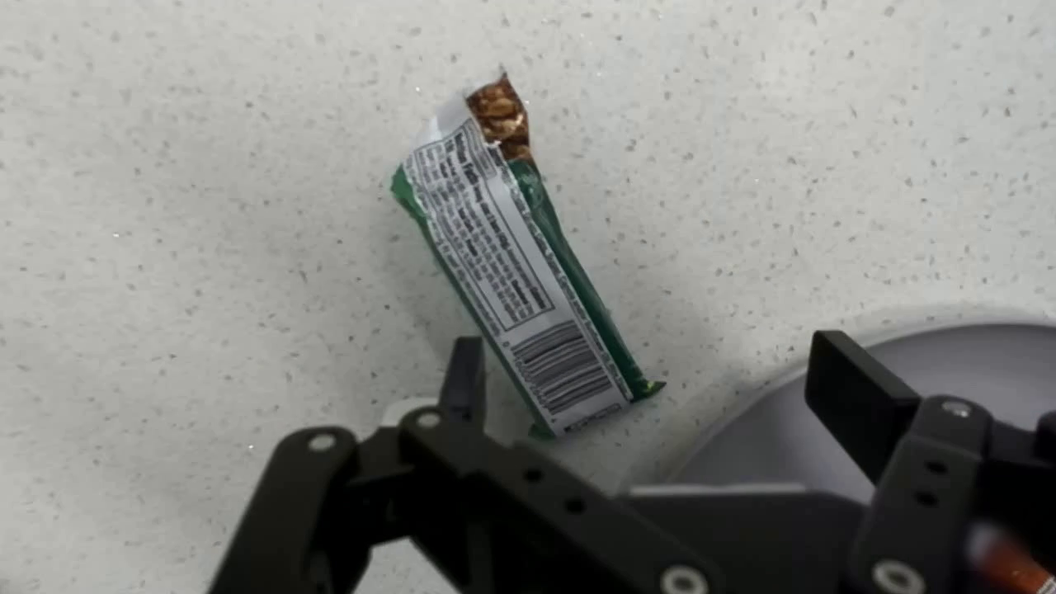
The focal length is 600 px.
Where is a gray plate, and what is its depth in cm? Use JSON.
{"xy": [987, 364], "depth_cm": 23.6}
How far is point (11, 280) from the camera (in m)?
0.218
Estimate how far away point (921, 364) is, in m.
0.234
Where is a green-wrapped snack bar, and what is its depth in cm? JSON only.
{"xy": [467, 182], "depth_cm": 19.2}
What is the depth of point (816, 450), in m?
0.251
